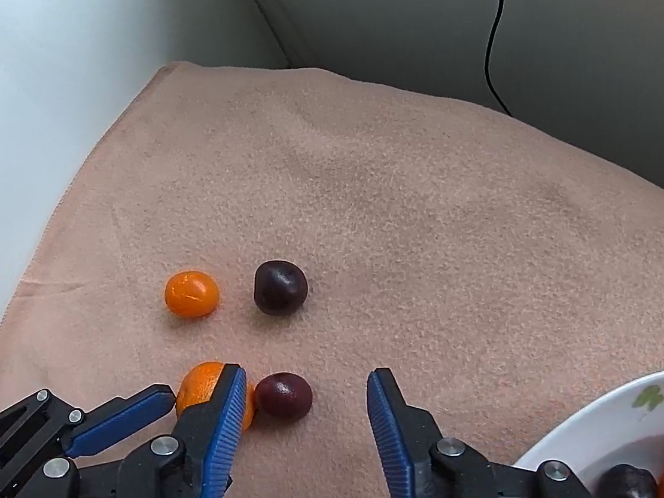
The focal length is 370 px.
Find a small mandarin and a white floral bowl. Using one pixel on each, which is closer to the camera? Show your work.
Small mandarin: pixel (192, 295), depth: about 17.5 cm
White floral bowl: pixel (599, 402), depth: about 8.6 cm
Comparison: 8.6 < 17.5
Closer to the camera: white floral bowl
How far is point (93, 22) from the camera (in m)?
0.212
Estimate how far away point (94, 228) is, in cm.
24.9
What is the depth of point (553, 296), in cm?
12.8
